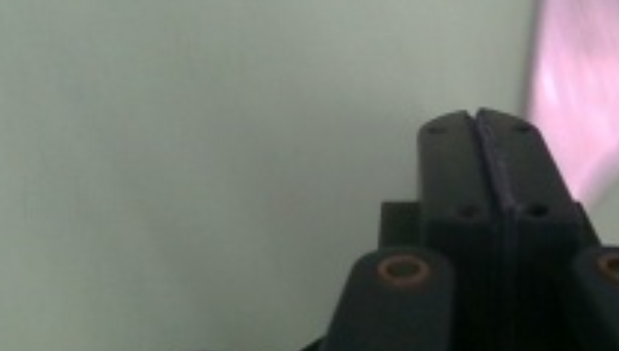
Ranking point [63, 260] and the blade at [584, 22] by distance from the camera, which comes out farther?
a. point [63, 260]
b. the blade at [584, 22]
a. point [63, 260]
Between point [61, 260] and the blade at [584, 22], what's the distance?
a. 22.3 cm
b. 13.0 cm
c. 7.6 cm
b. 13.0 cm
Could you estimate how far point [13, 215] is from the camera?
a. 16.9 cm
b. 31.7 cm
a. 16.9 cm
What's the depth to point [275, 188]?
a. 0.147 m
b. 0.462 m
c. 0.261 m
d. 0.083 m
a. 0.147 m
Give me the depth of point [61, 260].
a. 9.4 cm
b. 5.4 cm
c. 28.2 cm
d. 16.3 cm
d. 16.3 cm
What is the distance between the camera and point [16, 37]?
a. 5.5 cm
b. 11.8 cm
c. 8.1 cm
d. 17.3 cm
d. 17.3 cm
